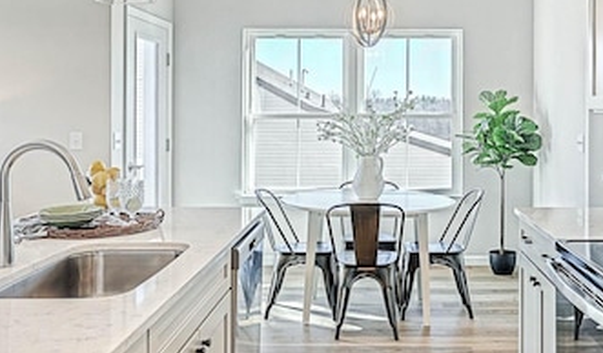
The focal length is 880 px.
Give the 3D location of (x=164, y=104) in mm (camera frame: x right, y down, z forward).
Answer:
(-1165, -612, 7677)

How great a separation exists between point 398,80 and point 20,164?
3.31 meters

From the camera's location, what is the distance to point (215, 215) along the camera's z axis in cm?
398

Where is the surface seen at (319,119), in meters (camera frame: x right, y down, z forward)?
(0.17, -0.51, 7.87)

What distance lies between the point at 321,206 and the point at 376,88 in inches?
109

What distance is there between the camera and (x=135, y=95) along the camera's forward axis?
7.05 meters

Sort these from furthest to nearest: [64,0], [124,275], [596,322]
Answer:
[64,0]
[124,275]
[596,322]

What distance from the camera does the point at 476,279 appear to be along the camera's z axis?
711 centimetres

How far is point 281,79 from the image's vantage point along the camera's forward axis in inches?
313

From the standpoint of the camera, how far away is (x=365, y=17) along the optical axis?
19.7 feet

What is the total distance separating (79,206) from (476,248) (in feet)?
17.2

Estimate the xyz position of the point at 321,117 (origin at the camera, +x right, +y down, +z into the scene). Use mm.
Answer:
(184, -525, 7870)

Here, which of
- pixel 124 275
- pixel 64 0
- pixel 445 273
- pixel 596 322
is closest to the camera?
pixel 596 322

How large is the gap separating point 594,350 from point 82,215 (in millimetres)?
1848

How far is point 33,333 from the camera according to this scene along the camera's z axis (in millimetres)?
1735

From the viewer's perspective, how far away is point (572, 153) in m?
6.47

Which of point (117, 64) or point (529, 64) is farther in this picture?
point (529, 64)

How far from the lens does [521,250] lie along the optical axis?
12.5 ft

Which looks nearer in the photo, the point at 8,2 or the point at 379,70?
the point at 8,2

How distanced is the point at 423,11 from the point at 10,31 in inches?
137

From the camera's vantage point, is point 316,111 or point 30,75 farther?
point 316,111

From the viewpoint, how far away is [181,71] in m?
7.86

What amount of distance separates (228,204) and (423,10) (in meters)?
2.44
